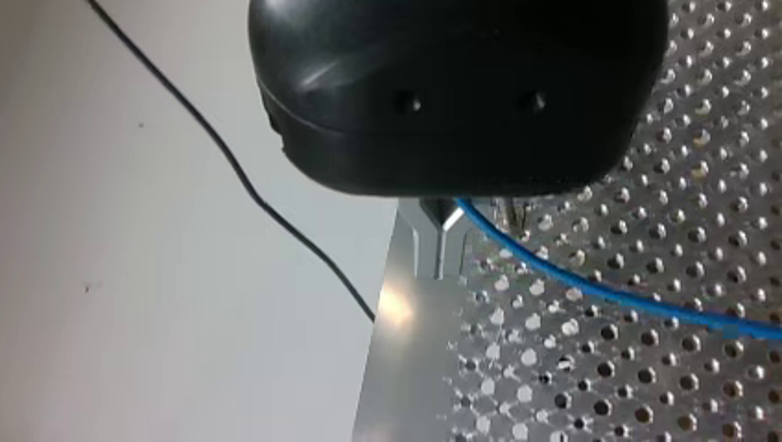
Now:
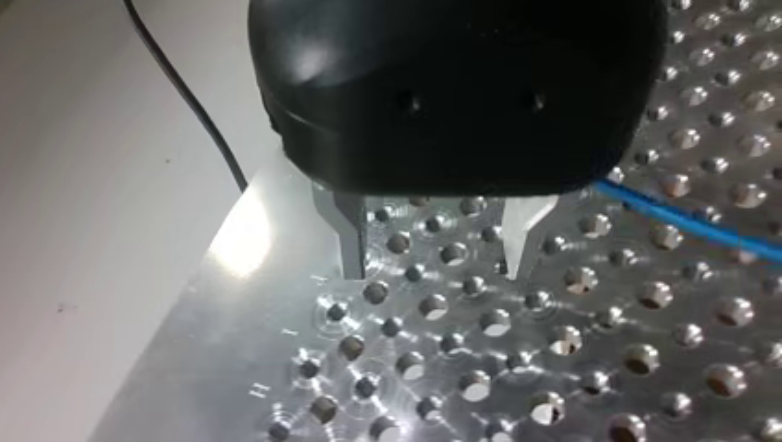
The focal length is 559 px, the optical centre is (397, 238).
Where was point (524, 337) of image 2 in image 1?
[580, 408]
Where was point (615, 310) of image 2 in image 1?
[627, 387]
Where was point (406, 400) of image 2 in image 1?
out of view
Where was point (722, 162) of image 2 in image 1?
[678, 283]
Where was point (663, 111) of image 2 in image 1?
[641, 244]
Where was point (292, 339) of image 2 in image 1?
[443, 422]
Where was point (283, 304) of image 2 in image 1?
[430, 400]
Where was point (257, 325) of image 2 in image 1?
[418, 415]
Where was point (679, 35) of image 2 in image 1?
[646, 181]
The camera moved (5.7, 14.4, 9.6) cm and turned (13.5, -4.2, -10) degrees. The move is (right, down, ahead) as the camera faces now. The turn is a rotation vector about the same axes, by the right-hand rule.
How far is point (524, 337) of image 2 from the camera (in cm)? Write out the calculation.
Match in image 1: (580, 408)
Lens distortion: small
With the camera's turn undone = (580, 408) rotated by (-13.5, 4.2, 10) degrees = (601, 612)
Parallax in y = 612 - 337 = 275 px
Pixels from centre = 612 - 238 = 374 px
Depth = (focal length * move down - pixels from centre * move ahead) / parallax = (559 * 14.4 - 374 * 9.6) / 275 = (8049.6 - 3590.4) / 275 = 4459.2 / 275 = 16.2 cm
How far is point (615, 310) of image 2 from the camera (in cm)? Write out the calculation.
Match in image 1: (627, 387)
Lens distortion: small
With the camera's turn undone = (627, 387) rotated by (-13.5, 4.2, 10) degrees = (659, 598)
Parallax in y = 598 - 310 = 288 px
Pixels from centre = 598 - 238 = 360 px
Depth = (focal length * move down - pixels from centre * move ahead) / parallax = (559 * 14.4 - 360 * 9.6) / 288 = (8049.6 - 3456) / 288 = 4593.6 / 288 = 16.0 cm
